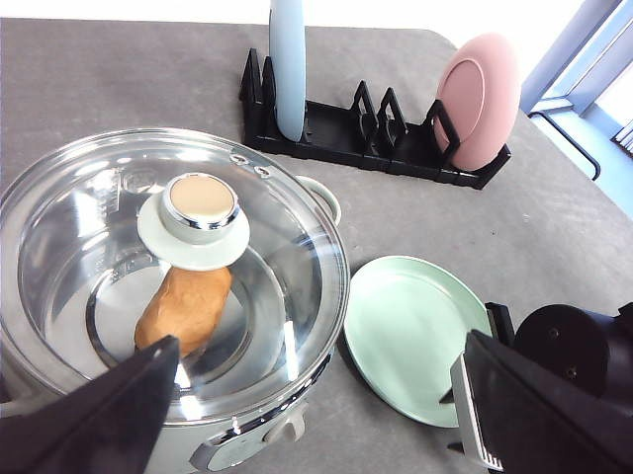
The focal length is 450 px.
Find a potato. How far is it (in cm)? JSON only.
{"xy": [185, 308], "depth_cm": 33.1}
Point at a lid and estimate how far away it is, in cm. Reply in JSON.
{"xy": [80, 276], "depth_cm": 37.2}
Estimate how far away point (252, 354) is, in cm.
40.6
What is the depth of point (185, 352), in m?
0.34
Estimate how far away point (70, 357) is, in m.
0.34
